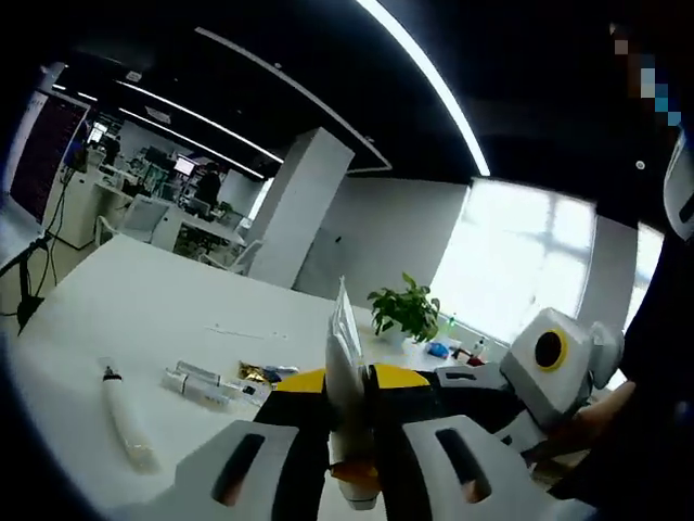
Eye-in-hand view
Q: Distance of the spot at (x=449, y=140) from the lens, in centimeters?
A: Around 250.6 cm.
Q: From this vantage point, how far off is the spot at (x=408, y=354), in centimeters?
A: The spot at (x=408, y=354) sits about 104.8 cm away.
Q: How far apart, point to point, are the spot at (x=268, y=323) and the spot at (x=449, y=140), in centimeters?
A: Straight line: 296.0 cm.
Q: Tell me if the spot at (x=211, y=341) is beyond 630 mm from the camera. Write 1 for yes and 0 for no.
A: 0
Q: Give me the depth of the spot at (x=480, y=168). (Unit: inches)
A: About 85.9 in from the camera.
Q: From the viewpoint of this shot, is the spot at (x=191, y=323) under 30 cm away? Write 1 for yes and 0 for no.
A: 0
